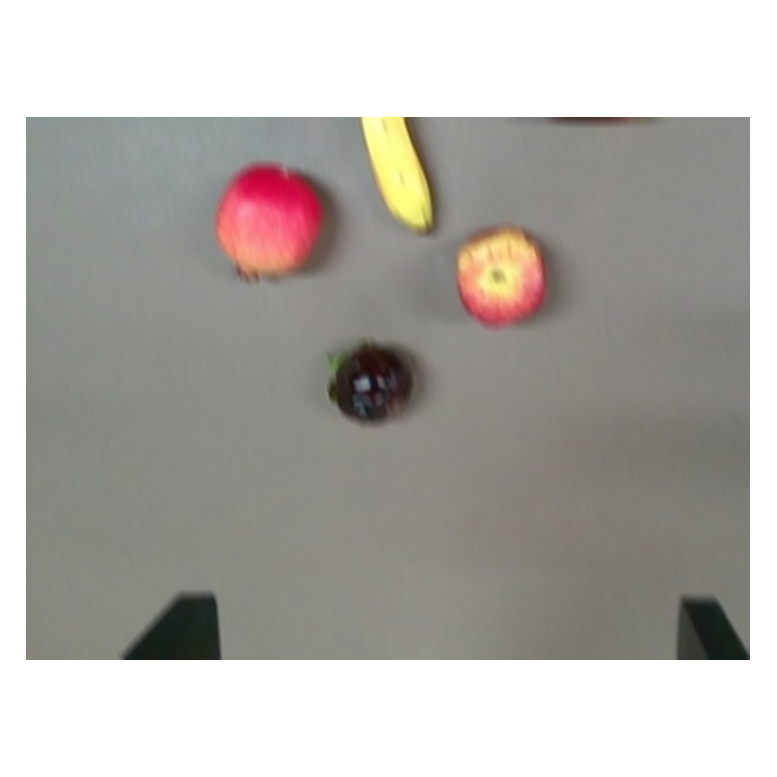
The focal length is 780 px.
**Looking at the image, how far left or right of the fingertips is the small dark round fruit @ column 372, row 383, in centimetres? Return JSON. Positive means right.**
{"right_cm": -8.3}

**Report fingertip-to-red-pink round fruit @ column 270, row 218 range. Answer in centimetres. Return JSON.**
{"answer_cm": 43.7}

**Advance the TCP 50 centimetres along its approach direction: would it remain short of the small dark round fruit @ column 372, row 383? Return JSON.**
{"answer": false}

